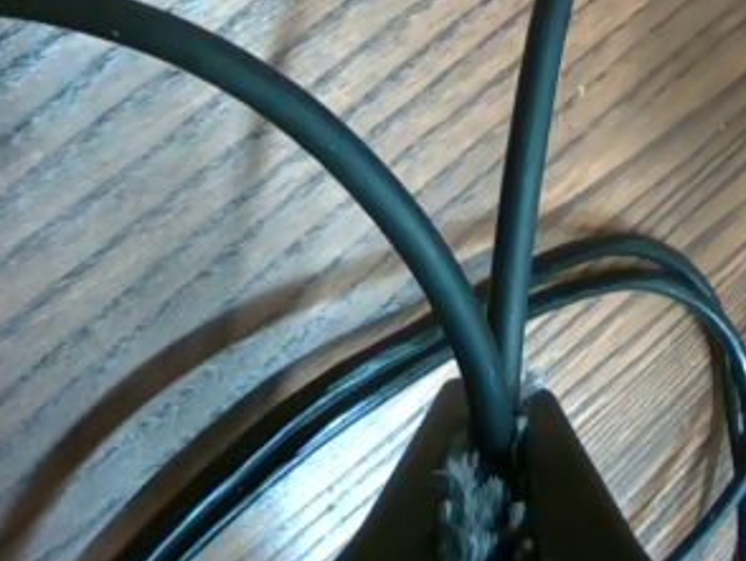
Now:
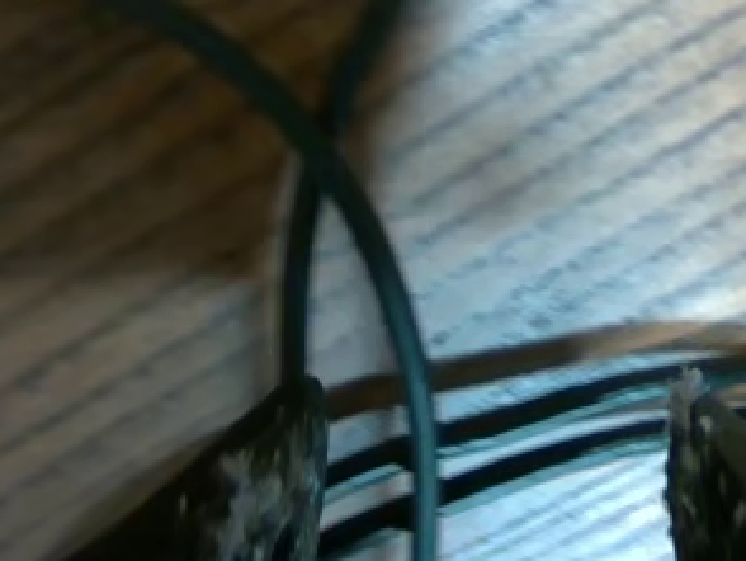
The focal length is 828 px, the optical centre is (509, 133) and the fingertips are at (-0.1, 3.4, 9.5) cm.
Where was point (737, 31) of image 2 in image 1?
[501, 4]
